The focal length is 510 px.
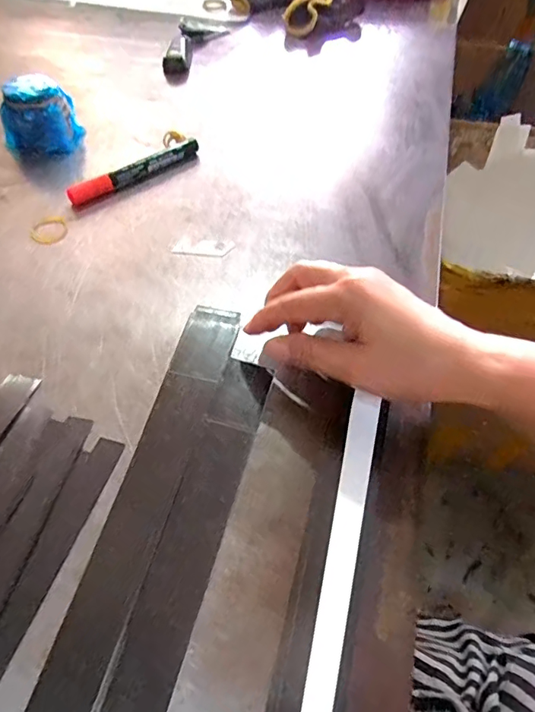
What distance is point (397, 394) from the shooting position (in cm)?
27.7

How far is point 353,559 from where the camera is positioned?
0.256m

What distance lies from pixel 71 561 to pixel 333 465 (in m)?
0.148

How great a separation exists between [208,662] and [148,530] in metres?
0.069

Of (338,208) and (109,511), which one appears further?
(338,208)

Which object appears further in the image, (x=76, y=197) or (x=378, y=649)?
(x=76, y=197)

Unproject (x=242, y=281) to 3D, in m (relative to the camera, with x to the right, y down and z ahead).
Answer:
(-0.019, -0.057, 0.389)

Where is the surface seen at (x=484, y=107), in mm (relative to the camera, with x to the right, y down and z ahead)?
(688, -789, 1613)

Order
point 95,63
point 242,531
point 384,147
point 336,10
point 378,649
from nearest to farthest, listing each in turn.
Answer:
point 378,649, point 242,531, point 384,147, point 95,63, point 336,10

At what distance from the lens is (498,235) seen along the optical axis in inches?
46.93

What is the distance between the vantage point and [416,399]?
276 mm

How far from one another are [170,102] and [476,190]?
77.6 centimetres

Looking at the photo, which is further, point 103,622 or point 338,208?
point 338,208

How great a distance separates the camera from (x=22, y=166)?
1.607 ft

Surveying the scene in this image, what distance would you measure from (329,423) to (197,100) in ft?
1.562

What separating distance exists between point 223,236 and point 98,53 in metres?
0.437

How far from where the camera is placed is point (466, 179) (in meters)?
1.088

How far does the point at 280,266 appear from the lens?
0.399 m

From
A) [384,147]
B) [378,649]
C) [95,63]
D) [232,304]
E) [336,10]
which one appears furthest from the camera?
[336,10]

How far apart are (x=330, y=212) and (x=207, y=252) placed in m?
0.121

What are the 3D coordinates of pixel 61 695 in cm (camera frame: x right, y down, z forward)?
(-8.9, 14.8, 22.1)

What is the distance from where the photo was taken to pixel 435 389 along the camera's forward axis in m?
0.270

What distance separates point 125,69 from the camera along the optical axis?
0.642 meters
